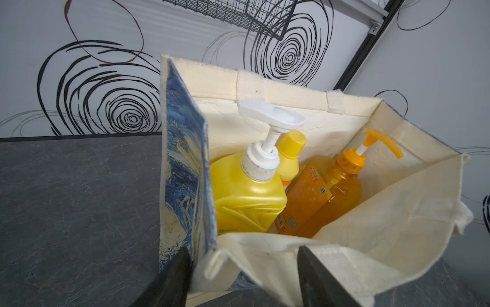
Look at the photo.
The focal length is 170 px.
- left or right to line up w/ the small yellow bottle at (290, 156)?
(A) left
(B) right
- B
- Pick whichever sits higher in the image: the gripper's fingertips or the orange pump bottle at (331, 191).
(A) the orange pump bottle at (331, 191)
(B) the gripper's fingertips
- A
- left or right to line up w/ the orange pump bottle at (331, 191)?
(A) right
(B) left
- A
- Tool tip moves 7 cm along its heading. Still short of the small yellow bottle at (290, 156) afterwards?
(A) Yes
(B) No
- A
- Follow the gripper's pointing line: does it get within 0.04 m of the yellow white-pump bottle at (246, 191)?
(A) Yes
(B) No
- A
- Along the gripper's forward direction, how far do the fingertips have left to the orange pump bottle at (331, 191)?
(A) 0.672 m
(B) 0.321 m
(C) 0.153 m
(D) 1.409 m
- C
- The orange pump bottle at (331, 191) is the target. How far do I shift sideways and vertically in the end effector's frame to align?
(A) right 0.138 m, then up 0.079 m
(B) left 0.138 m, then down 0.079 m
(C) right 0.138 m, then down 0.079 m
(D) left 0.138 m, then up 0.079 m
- C
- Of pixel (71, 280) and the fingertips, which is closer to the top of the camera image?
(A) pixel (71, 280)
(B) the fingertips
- B
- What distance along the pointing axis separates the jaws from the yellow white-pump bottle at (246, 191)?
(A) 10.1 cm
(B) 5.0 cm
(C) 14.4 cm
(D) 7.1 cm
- D
